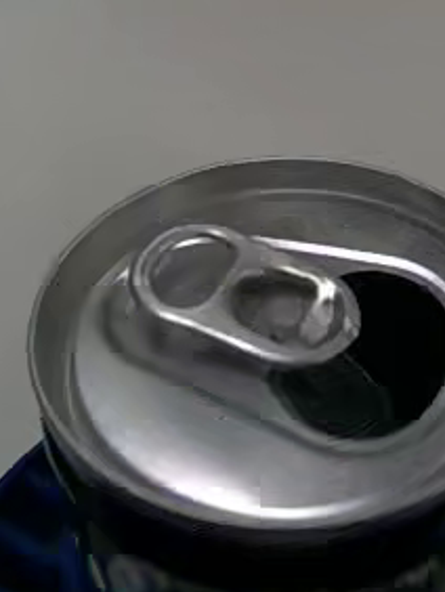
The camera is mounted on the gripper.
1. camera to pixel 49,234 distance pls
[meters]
That's 0.246 m.
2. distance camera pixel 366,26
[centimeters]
Maybe 30.2 cm.
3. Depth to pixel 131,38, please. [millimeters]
Approximately 314 mm.
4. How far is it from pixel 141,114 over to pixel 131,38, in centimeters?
Approximately 5.2 cm.
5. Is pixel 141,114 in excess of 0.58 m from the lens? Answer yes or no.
No
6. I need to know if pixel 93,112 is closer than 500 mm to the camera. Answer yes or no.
Yes
